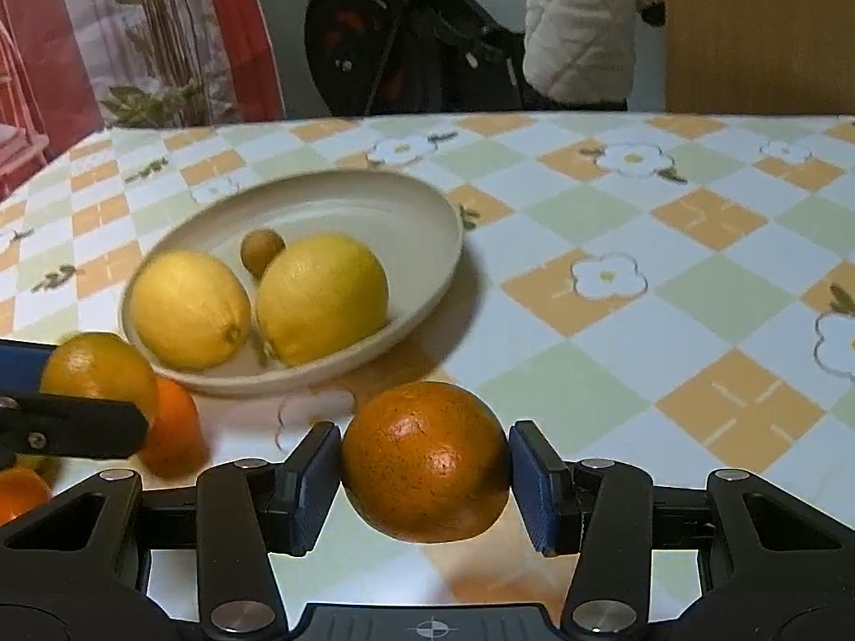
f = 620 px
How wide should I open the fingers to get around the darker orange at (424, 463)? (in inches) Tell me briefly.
Best guess: 1.4 in.
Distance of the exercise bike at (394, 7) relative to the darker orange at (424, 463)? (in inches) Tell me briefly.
Best guess: 49.0 in.
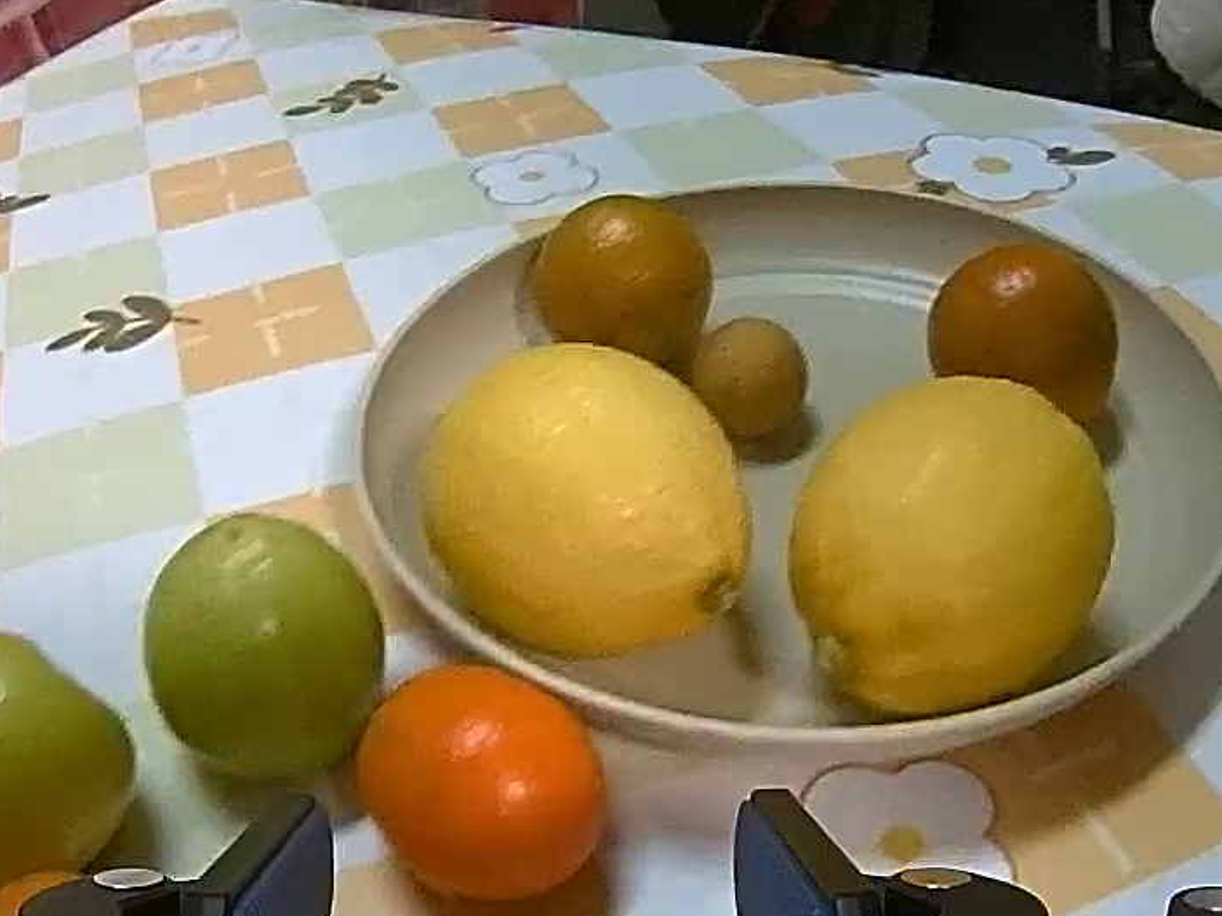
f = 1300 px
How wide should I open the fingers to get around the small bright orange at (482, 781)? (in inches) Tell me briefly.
Best guess: 1.5 in.
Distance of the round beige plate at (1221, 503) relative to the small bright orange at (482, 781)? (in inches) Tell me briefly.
Best guess: 6.3 in.
